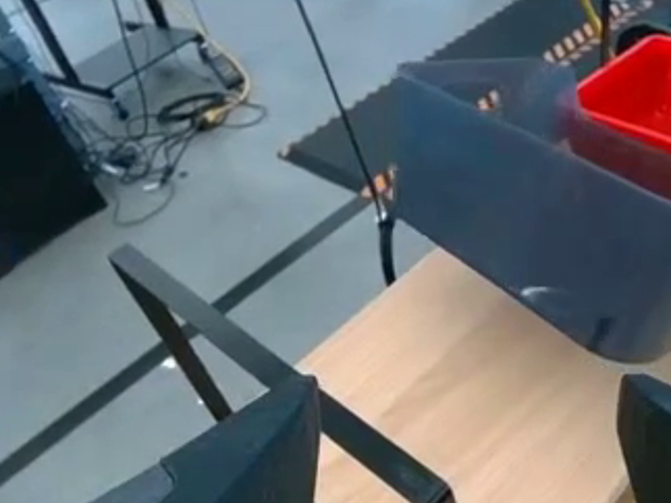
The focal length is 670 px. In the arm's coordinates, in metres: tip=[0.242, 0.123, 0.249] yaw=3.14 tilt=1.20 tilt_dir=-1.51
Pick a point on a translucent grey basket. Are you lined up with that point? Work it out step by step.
Translucent grey basket: at (578, 235)
Where the gripper would land if it went straight down: below the picture
Offset right in the picture ≈ 0.050 m
Offset up in the picture ≈ 0.186 m
Picture right, in the arm's axes = (cos(yaw), sin(yaw)) = (cos(3.14), sin(3.14)) = (-1.000, 0.002)
Picture up, in the arm's axes = (-sin(yaw), cos(yaw)) = (-0.002, -1.000)
Move = offset right × picture right + offset up × picture up = 0.050 × (-1.000, 0.002) + 0.186 × (-0.002, -1.000) = (-0.050, -0.186) m
New position = tip + move = (0.242, 0.123) + (-0.050, -0.186) = (0.192, -0.063) m
Distance to move = √((-0.050)² + (-0.186)²) = 0.193 m
Lined up (within 0.02 m)? 0.193 ≥ 0.02, so no
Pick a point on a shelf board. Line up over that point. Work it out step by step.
Shelf board: at (460, 383)
Where the gripper would land if it went straight down: below the picture
Offset right in the picture ≈ -0.019 m
Offset up in the picture ≈ 0.190 m
Picture right, in the arm's axes = (cos(yaw), sin(yaw)) = (cos(3.14), sin(3.14)) = (-1.000, 0.002)
Picture up, in the arm's axes = (-sin(yaw), cos(yaw)) = (-0.002, -1.000)
Move = offset right × picture right + offset up × picture up = -0.019 × (-1.000, 0.002) + 0.190 × (-0.002, -1.000) = (0.019, -0.190) m
New position = tip + move = (0.242, 0.123) + (0.019, -0.190) = (0.261, -0.067) m
Distance to move = √(0.019² + (-0.190)²) = 0.191 m
Lined up before moving (within 0.02 m)? 0.191 ≥ 0.02, so no
